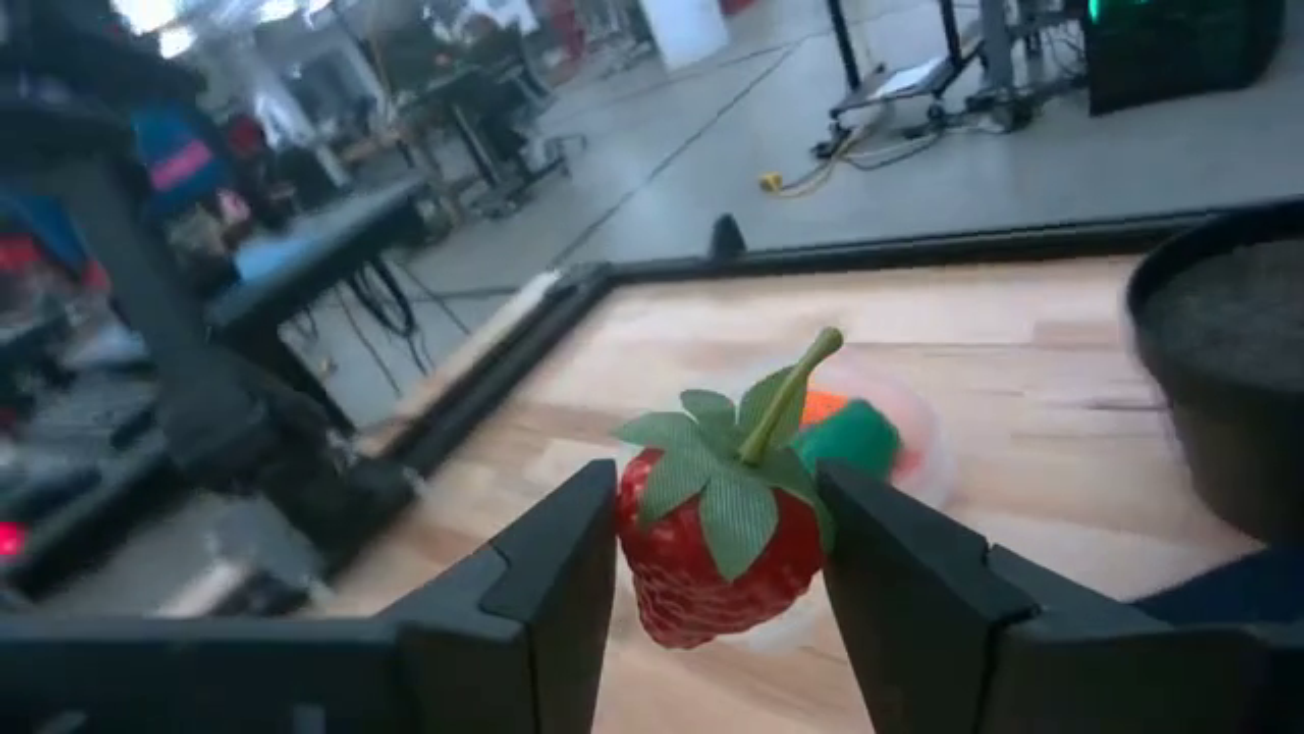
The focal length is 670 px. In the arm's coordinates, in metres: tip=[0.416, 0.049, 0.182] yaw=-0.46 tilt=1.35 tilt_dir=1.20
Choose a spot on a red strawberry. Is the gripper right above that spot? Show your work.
Red strawberry: at (714, 535)
Where the gripper would land: (719, 484)
Gap right in the image ≈ 0.000 m
Gap up in the image ≈ -0.018 m
Image right, in the arm's axes = (cos(yaw), sin(yaw)) = (cos(-0.46), sin(-0.46)) = (0.896, -0.444)
Image up, in the arm's axes = (-sin(yaw), cos(yaw)) = (0.444, 0.896)
Move = gap right × image right + gap up × image up = 0.000 × (0.896, -0.444) + (-0.018) × (0.444, 0.896) = (-0.008, -0.016) m
Target = tip + move = (0.416, 0.049) + (-0.008, -0.016) = (0.408, 0.033) m
Distance to move = √((-0.008)² + (-0.016)²) = 0.018 m
Lined up (within 0.02 m)? 0.018 < 0.02, so yes
